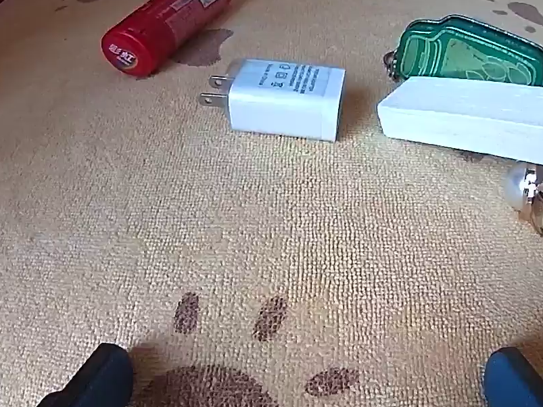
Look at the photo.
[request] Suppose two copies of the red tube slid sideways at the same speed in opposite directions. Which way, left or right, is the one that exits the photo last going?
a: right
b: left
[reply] a: right
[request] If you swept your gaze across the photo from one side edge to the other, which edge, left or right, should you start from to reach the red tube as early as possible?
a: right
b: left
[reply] b: left
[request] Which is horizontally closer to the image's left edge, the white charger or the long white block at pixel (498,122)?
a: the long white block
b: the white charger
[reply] b: the white charger
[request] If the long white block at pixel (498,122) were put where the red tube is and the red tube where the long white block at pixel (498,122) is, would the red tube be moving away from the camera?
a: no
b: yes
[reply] a: no
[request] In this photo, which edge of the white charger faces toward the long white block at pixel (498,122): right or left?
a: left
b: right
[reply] b: right
